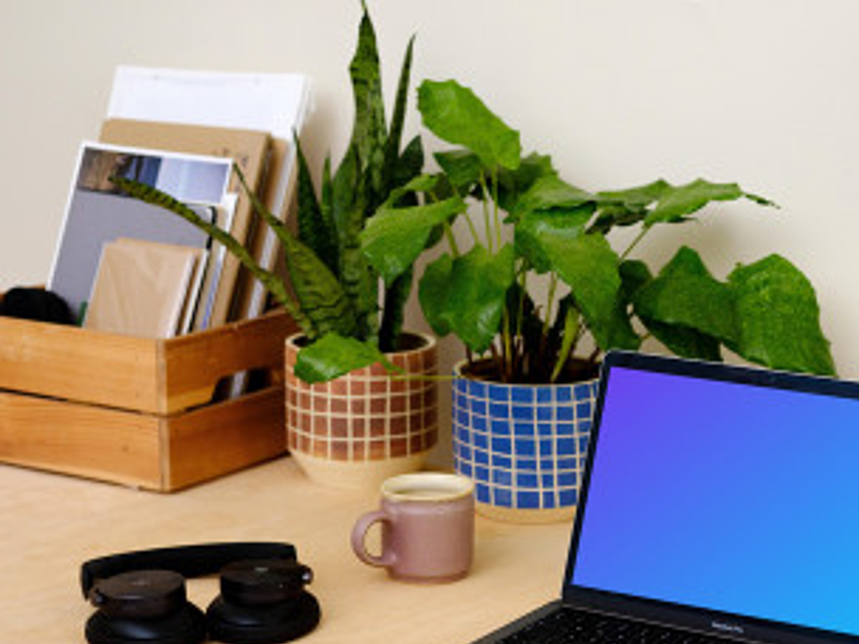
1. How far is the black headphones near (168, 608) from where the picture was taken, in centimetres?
180.5cm.
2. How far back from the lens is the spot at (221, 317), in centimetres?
222.8cm.
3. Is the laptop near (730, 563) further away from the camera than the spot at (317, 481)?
No.
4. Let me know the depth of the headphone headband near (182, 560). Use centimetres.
193.5cm.
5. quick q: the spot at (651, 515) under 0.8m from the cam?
No.
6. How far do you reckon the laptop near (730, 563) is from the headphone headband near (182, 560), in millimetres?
415mm.
